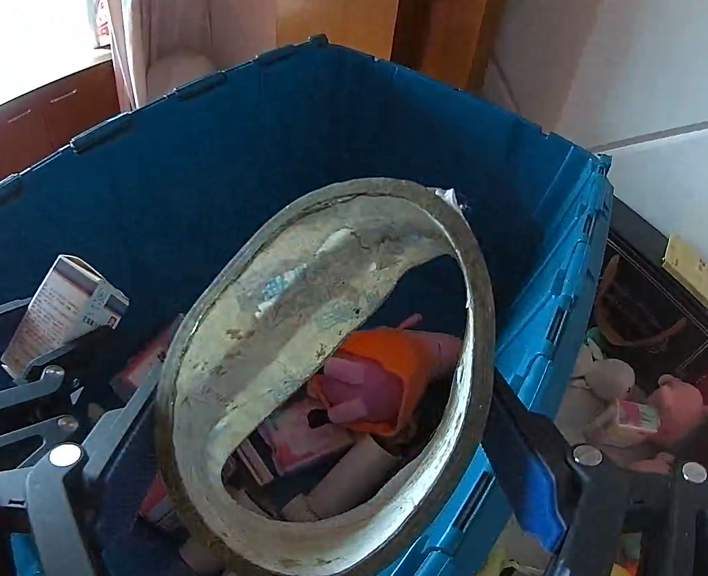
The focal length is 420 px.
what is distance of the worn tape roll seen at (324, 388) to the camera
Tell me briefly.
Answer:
Maybe 40.7 cm.
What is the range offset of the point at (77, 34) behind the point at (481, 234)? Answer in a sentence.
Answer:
The point at (77, 34) is farther by 48.9 cm.
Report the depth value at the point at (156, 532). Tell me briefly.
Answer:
Around 33.9 cm.
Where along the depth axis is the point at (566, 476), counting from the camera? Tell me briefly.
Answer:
About 7.4 cm.
